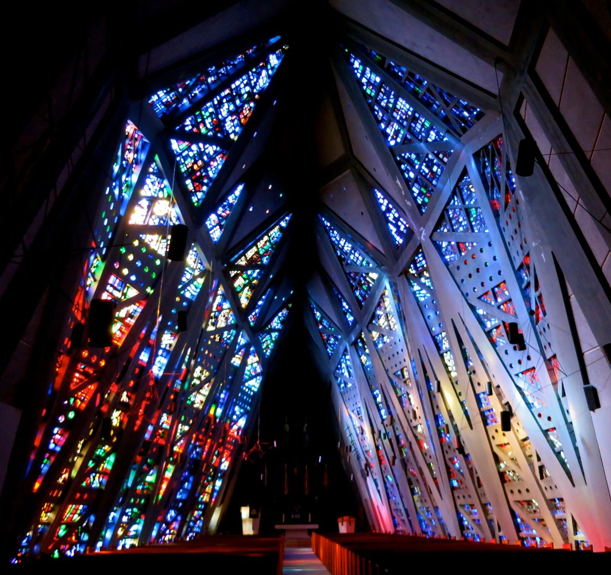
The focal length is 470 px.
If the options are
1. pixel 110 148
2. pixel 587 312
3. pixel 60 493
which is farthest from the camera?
pixel 60 493

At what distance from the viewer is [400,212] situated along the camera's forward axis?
37.2 feet

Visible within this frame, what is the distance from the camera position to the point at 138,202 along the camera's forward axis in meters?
8.40

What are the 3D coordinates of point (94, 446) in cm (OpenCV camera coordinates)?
(-397, 299, 894)

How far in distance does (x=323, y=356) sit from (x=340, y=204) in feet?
34.2

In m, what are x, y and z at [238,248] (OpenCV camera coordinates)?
(-1.90, -1.10, 13.36)

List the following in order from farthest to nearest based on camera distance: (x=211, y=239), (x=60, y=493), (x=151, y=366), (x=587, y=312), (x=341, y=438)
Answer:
(x=341, y=438) → (x=211, y=239) → (x=151, y=366) → (x=60, y=493) → (x=587, y=312)

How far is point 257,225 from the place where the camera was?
13867 mm

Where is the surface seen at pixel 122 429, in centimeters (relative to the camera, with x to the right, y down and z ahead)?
(-378, 293, 978)

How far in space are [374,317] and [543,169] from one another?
367 inches

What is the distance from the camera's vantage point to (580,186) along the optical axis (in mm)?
5383

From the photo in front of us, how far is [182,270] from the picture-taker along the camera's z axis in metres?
9.84

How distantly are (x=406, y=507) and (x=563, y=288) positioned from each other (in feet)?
38.7

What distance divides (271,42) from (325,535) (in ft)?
38.6

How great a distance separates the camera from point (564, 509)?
7730mm

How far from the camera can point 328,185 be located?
558 inches

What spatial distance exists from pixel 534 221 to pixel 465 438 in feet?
18.3

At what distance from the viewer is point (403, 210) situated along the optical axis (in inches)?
439

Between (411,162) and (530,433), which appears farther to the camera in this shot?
(411,162)

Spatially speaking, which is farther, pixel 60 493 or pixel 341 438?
pixel 341 438

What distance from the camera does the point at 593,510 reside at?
6488 millimetres

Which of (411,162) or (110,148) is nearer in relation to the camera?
(110,148)

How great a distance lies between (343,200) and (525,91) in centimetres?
796
